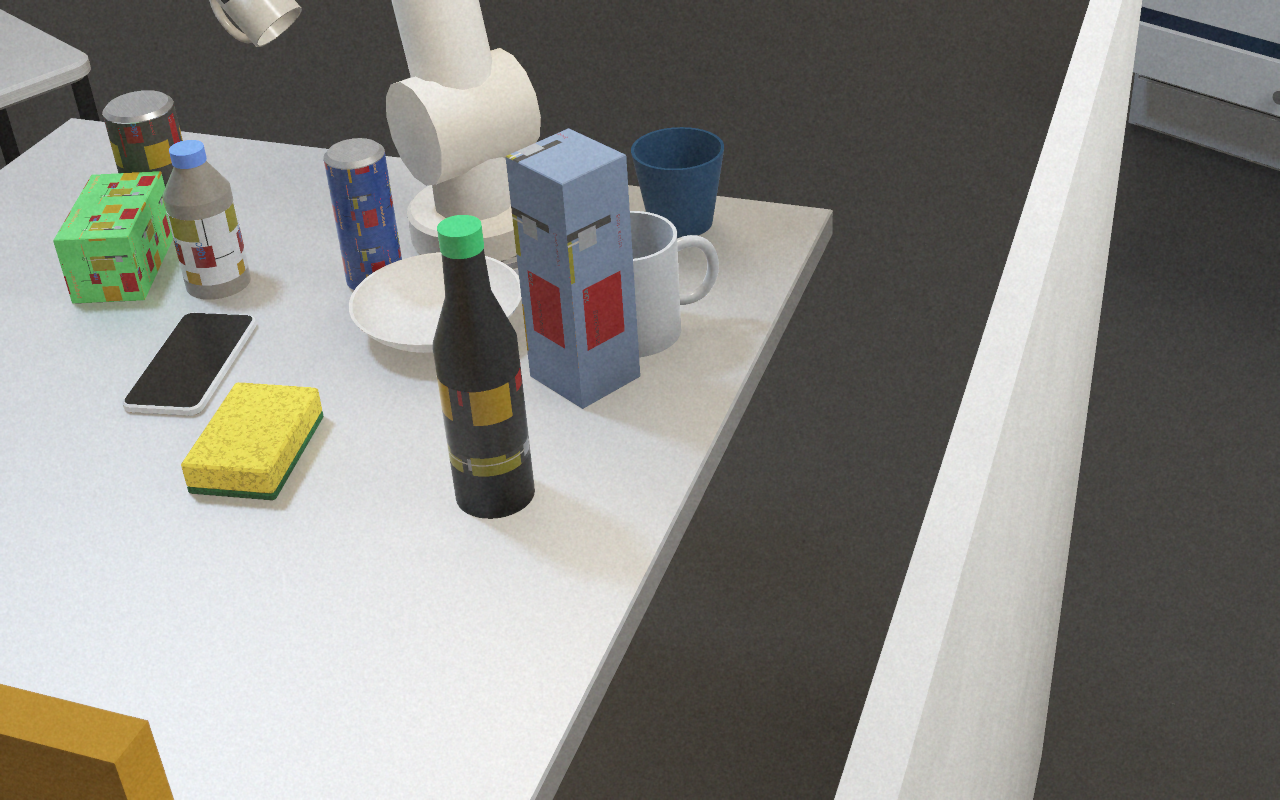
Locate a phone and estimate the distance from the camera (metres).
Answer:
(190, 364), 1.375 metres

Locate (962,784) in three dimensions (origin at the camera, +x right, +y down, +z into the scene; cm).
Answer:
(15.9, 18.9, 79.9)

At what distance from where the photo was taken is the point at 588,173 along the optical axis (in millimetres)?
1201

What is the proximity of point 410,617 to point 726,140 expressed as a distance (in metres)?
2.209

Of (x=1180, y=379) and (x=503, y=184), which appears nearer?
(x=503, y=184)

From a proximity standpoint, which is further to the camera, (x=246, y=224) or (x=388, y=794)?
(x=246, y=224)

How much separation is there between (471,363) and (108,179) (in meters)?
0.594

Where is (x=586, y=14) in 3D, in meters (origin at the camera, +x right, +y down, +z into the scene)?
(-0.124, -0.892, 3.757)

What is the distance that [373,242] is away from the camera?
1.433 metres

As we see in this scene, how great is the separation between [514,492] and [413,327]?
275 millimetres

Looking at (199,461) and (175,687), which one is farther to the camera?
(199,461)

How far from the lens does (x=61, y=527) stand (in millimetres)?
1219

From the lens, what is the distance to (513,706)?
1046mm

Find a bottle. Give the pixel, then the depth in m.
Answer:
(480, 381), 1.129 m

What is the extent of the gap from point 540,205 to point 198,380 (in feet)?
1.141

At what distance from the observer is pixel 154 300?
1480mm

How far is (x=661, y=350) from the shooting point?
136.7 cm

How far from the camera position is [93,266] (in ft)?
4.786

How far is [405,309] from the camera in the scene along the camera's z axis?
1436 mm
